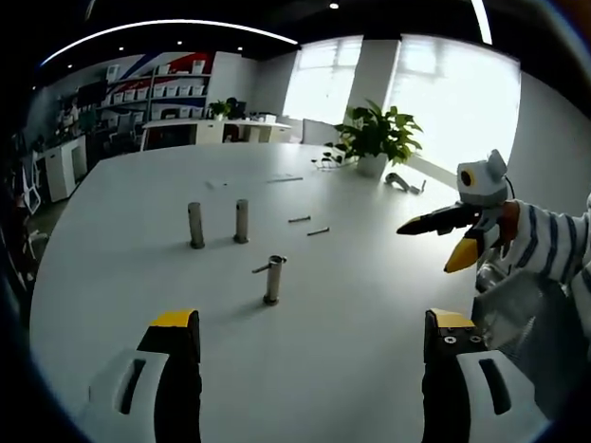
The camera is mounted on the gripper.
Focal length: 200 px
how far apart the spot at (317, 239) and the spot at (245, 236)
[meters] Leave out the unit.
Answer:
0.125
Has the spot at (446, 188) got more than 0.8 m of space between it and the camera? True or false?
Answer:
True
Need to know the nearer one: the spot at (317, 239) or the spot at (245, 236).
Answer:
spot at (245, 236)
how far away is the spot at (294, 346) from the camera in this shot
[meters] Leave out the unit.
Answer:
0.174
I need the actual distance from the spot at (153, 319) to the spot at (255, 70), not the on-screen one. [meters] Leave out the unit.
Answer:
6.088
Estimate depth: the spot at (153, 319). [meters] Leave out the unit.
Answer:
0.157
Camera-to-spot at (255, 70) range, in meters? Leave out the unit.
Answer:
4.348
